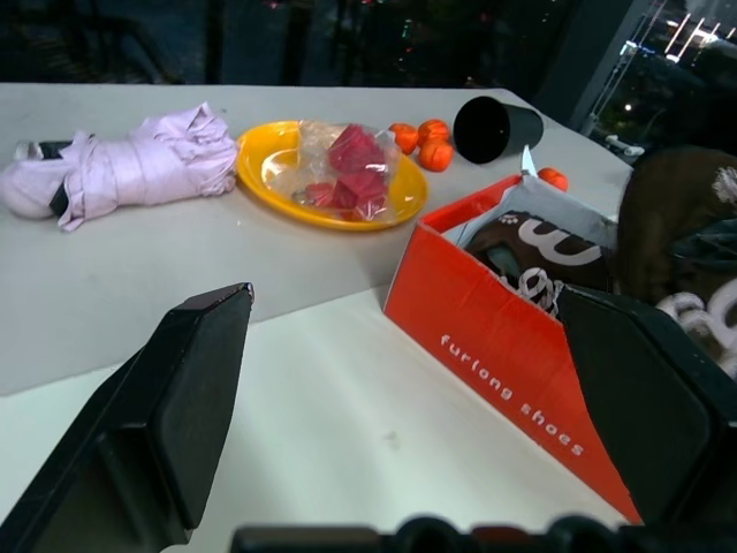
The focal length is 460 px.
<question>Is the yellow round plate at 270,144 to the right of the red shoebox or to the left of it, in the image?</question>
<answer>Left.</answer>
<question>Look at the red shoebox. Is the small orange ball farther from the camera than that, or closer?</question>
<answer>Farther.</answer>
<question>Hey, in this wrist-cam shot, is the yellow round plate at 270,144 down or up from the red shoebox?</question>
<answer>Up.</answer>
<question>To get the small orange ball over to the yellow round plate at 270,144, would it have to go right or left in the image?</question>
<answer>Left.</answer>
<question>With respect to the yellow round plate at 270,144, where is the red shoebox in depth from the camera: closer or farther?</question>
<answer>Closer.</answer>
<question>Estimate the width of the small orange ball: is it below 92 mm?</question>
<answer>Yep.</answer>
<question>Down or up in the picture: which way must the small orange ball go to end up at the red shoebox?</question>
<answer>Down.</answer>
